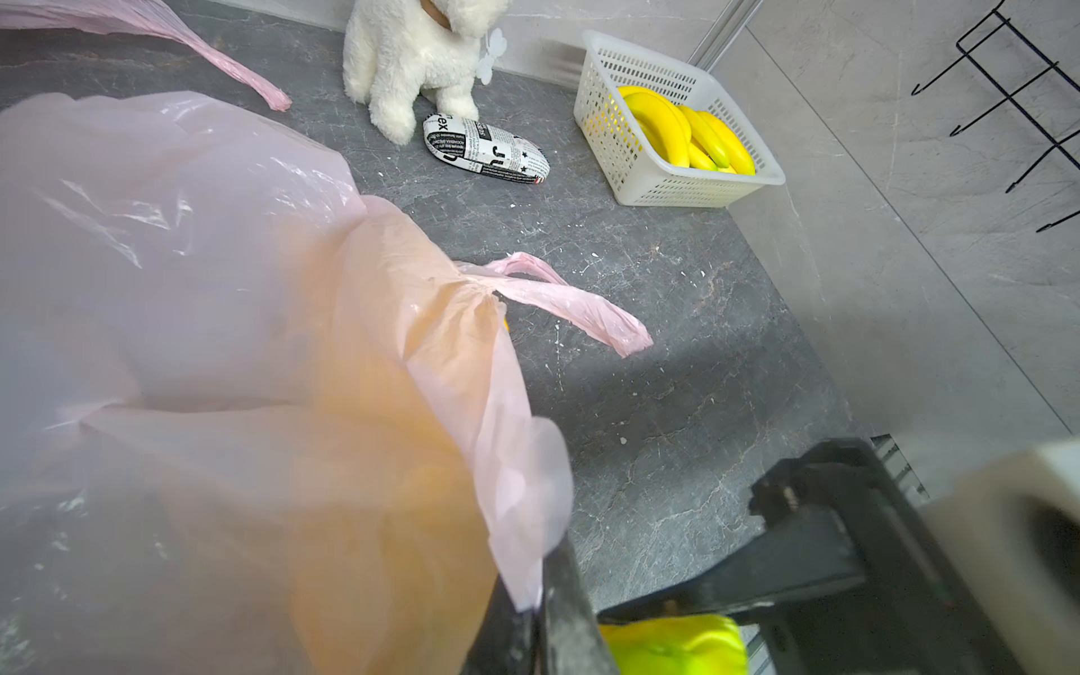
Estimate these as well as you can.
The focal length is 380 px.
Measure the newsprint pouch at [485, 153] for me, longest side. Tell me briefly.
Answer:
Around 6.2 in long.
How wide is the newsprint pouch at [485, 153] from the gripper's point of view? Tell me briefly.
Answer:
Probably around 2.2 in.
What's the depth of the newsprint pouch at [485, 153] in this frame? Tell me briefly.
Answer:
17.6 in from the camera.
